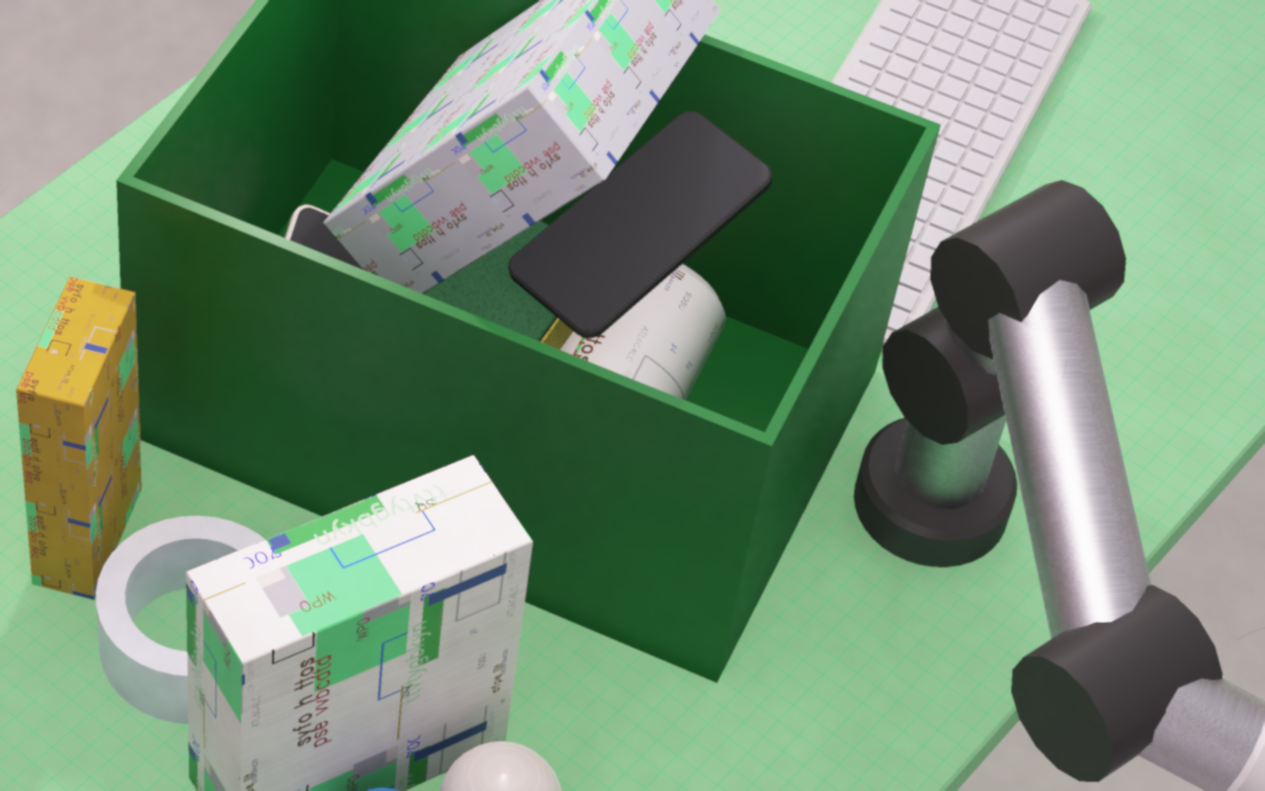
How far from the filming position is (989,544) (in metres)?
1.785

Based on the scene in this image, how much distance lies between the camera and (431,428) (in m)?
1.658

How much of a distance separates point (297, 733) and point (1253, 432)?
2.186 feet

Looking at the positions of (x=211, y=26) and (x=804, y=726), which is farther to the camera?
(x=211, y=26)

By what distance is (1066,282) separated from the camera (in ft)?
5.242

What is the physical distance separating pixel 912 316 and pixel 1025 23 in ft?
0.933

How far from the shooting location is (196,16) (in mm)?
3146

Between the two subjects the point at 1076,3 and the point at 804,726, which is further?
the point at 1076,3

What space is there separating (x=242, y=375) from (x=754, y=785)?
1.200 feet

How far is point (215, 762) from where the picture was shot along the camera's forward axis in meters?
1.579

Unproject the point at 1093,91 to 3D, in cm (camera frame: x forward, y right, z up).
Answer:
(205.4, 31.3, 20.6)

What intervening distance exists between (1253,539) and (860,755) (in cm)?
125.0

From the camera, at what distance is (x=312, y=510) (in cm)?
176.3

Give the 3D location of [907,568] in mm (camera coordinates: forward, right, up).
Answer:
(1785, 162, -102)

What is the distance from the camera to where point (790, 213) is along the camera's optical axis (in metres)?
1.800

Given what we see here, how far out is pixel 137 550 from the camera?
167.6 cm

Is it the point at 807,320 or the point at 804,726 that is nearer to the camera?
the point at 804,726

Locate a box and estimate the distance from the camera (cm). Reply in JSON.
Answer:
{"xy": [515, 132], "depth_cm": 156.4}
